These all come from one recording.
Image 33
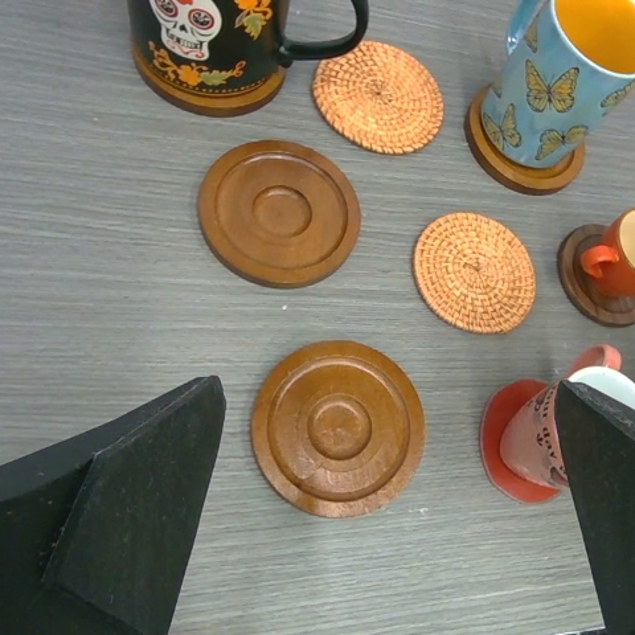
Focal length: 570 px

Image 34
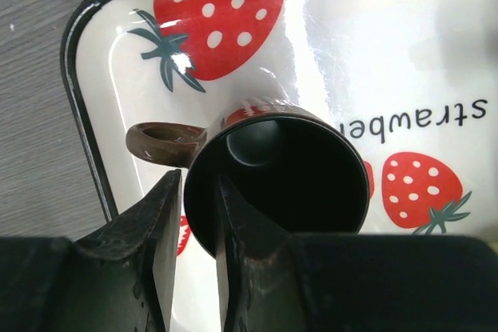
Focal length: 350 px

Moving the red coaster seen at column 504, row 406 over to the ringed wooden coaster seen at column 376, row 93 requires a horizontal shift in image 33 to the left.
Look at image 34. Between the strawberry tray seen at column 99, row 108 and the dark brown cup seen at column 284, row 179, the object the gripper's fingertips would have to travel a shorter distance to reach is the dark brown cup.
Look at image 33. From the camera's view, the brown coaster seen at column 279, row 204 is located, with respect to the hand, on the left.
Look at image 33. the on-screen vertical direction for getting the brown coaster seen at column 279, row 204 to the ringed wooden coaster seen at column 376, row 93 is up
